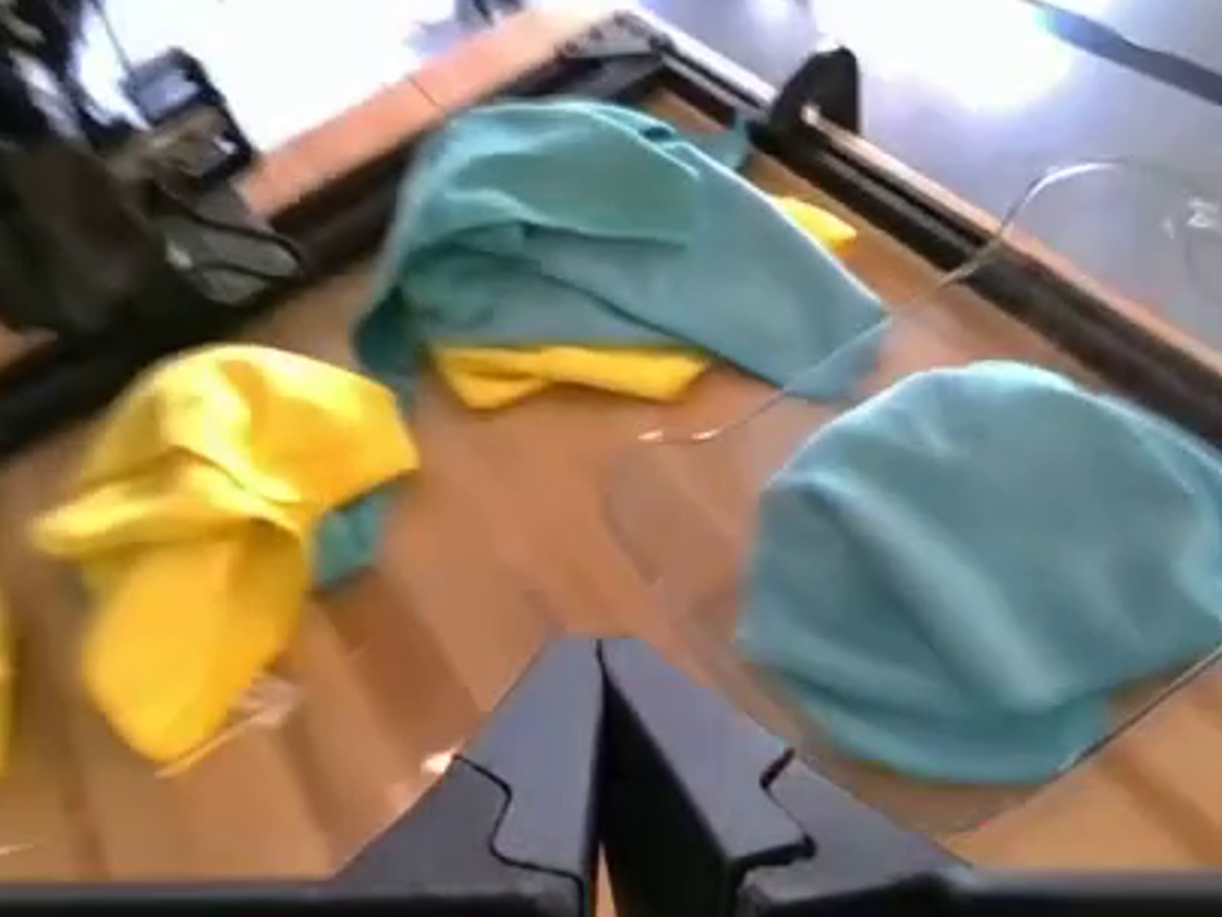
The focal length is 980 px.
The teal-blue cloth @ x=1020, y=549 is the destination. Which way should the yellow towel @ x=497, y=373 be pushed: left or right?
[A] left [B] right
[B]
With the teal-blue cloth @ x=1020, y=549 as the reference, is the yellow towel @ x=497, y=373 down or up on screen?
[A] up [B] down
[A]
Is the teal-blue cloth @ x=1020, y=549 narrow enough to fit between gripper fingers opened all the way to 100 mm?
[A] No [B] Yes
[A]
